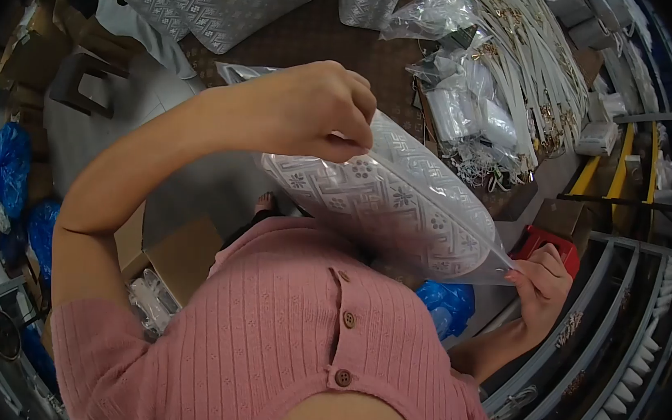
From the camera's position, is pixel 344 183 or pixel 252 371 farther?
pixel 344 183

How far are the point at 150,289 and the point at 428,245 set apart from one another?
3.842 ft

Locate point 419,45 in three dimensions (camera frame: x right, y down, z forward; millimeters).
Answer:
(225, -442, 541)

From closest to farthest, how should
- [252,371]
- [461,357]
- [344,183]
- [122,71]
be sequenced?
[252,371]
[344,183]
[461,357]
[122,71]

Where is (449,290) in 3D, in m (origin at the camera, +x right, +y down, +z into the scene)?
(0.571, 0.401, 1.125)

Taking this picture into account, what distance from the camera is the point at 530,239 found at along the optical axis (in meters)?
1.403

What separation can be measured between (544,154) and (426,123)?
0.503 metres

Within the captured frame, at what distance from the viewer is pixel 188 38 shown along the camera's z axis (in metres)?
0.460

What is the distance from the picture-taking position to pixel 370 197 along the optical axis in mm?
235

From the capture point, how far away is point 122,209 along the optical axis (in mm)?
168

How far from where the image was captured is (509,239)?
1.503m

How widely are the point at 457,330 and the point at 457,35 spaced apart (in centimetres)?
148.6

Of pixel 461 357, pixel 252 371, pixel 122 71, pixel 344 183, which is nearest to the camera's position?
pixel 252 371

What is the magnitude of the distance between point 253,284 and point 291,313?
0.111 feet

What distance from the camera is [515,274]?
0.686 ft

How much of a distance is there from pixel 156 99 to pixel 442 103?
146.6cm

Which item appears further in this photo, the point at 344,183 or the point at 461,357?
the point at 461,357

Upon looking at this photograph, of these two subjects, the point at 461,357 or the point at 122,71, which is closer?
the point at 461,357

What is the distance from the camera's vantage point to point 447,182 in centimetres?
24.2

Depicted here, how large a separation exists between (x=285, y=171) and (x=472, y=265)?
0.223 metres

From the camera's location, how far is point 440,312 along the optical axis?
49.71 inches

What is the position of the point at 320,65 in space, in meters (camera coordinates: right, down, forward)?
(-0.009, -0.090, 0.137)

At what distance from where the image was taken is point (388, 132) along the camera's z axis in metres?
0.234
